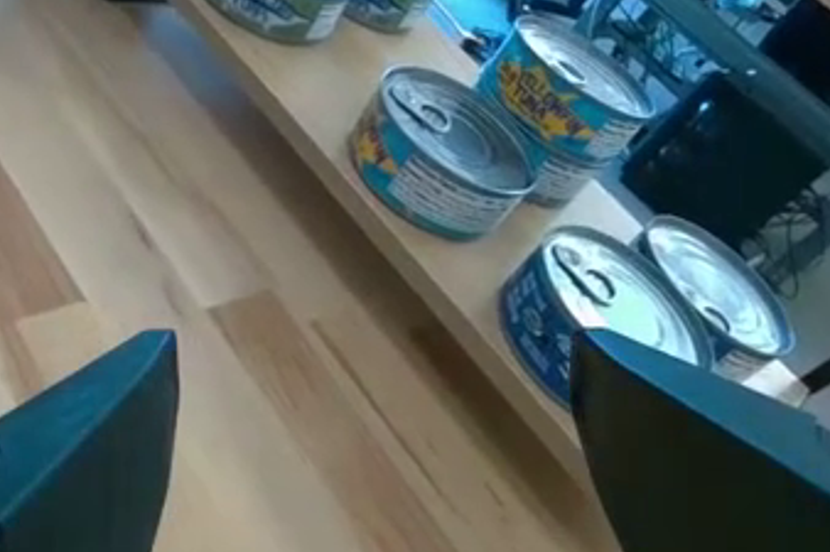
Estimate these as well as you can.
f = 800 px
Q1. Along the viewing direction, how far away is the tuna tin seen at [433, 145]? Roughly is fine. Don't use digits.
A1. thirty-five centimetres

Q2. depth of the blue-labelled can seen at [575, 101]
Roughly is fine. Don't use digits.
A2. thirty-nine centimetres

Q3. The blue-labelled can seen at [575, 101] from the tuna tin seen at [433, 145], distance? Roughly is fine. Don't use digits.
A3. nine centimetres

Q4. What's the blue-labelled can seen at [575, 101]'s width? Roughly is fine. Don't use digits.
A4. eight centimetres

